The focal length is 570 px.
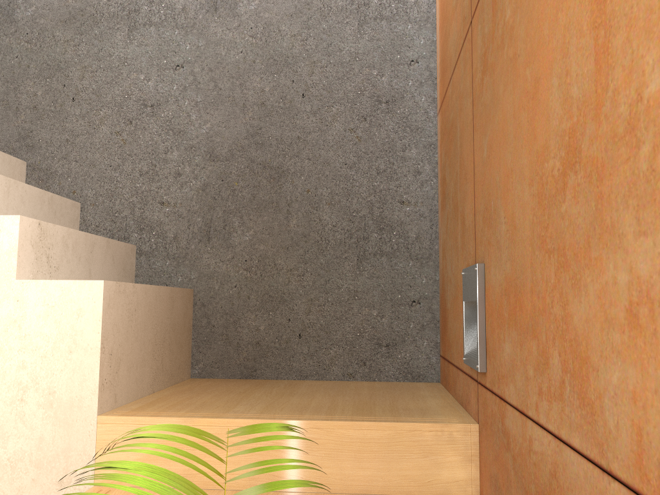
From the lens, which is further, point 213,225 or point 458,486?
point 213,225

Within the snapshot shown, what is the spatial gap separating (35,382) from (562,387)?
53.1 inches

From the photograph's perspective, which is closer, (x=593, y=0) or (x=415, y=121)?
(x=593, y=0)

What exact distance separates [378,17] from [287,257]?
108cm

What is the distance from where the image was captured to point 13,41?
2.52 meters

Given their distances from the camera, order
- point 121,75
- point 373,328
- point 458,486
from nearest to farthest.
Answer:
point 458,486, point 373,328, point 121,75

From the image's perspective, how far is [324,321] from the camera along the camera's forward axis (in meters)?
2.30

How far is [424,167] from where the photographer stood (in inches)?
92.0

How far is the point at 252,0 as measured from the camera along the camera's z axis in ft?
8.08

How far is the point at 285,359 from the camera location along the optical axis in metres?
2.30

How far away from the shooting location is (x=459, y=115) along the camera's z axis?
1768 mm

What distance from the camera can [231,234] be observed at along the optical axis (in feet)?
7.75

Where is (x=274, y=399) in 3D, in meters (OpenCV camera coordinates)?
(-0.17, 0.48, 1.81)

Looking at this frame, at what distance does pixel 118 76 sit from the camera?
2469 millimetres

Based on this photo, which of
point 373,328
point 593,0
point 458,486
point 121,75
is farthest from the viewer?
point 121,75

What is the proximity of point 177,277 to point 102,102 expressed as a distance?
0.83 m

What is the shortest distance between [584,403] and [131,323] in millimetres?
1367

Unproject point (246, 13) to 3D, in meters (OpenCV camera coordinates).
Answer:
(-0.36, -1.00, 2.46)

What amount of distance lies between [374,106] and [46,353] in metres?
1.54

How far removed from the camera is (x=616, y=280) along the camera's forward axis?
645mm

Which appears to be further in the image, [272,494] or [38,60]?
[38,60]

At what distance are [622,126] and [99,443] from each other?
4.72 ft

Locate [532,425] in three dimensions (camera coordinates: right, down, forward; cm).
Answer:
(35, 31, 98)
